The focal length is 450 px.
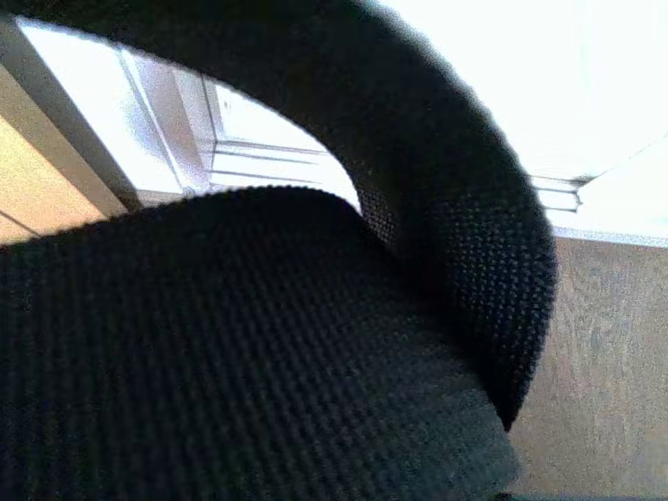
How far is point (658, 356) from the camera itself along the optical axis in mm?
967

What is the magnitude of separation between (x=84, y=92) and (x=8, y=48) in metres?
0.113

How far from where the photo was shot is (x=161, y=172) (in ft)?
2.253

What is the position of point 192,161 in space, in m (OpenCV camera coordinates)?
(-0.213, -0.134, 0.670)

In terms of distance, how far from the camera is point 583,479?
870 millimetres

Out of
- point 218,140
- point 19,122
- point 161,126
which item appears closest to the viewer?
point 19,122

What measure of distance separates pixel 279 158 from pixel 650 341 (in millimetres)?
865

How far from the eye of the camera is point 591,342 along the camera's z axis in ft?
3.137

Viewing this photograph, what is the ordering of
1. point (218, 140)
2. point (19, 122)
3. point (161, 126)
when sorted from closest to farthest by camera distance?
point (19, 122) → point (161, 126) → point (218, 140)

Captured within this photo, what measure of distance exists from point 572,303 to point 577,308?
1.4cm

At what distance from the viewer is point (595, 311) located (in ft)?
3.215

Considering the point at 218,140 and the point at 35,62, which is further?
the point at 218,140

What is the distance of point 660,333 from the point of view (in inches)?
38.70

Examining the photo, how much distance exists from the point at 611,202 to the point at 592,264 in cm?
21.7

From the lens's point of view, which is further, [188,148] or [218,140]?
[218,140]

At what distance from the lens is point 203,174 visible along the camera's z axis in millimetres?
721

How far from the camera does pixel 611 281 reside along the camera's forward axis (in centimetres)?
100.6

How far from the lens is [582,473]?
872 millimetres

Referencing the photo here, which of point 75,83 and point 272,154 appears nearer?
point 75,83

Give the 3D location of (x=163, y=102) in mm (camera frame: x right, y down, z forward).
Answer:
(-204, -177, 531)

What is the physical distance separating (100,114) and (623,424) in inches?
41.97

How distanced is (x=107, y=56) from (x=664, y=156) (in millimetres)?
801

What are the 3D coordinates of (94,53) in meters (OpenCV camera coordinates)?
(-0.236, -0.195, 0.434)
